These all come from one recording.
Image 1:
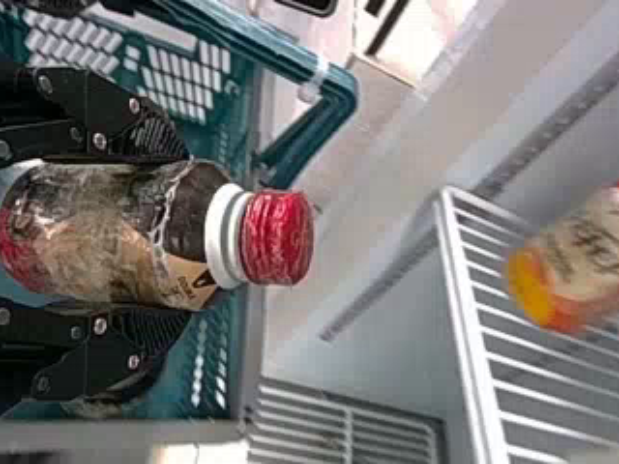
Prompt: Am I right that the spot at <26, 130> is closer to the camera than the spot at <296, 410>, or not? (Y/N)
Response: Y

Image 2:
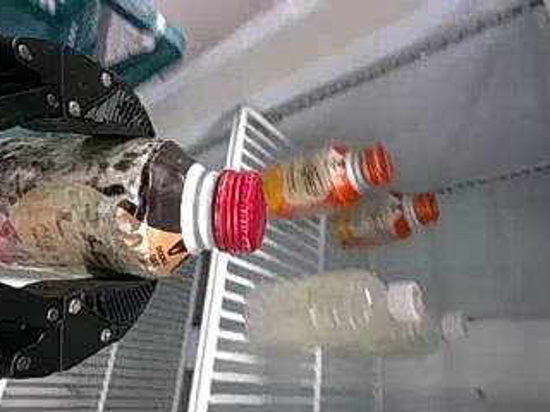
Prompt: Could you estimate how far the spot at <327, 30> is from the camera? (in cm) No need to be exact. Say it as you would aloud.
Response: Thirty-three centimetres

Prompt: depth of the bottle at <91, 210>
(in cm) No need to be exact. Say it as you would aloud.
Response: Sixteen centimetres

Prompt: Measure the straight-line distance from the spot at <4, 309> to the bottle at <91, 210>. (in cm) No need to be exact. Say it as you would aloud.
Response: Six centimetres

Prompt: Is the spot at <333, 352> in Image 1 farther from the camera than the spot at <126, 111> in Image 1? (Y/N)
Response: Y

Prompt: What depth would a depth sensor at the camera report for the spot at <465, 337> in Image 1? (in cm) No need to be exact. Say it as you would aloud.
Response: Twenty-five centimetres

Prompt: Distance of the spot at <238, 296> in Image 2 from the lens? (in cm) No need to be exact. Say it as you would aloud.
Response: Thirty-five centimetres

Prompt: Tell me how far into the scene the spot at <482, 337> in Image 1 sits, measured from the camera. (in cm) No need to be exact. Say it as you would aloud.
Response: Twenty-five centimetres

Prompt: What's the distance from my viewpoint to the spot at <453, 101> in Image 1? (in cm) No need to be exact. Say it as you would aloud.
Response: Twenty-nine centimetres

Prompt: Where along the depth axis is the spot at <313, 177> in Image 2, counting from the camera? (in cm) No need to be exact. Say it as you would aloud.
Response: Thirty-six centimetres

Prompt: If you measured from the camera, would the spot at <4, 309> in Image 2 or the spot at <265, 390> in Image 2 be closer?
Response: The spot at <4, 309> in Image 2

